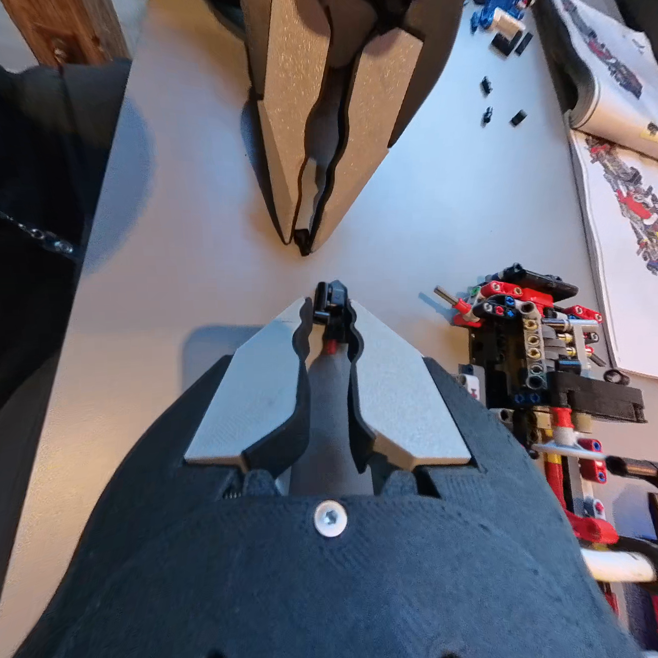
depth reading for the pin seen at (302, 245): 162 mm
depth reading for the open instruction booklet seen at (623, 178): 275 mm
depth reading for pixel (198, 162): 163 mm
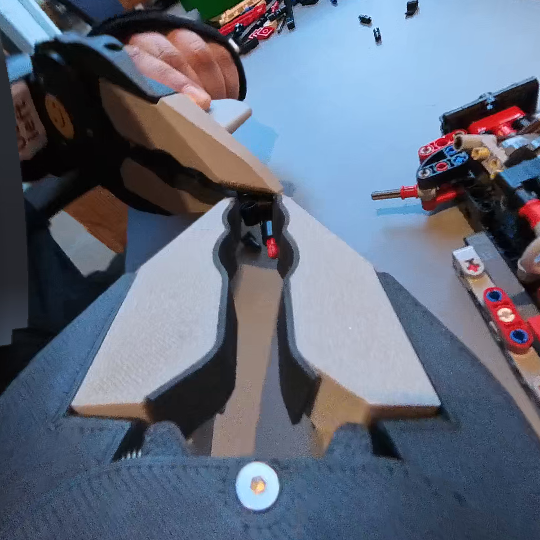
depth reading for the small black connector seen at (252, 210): 150 mm
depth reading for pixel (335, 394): 70 mm
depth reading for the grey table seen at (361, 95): 272 mm
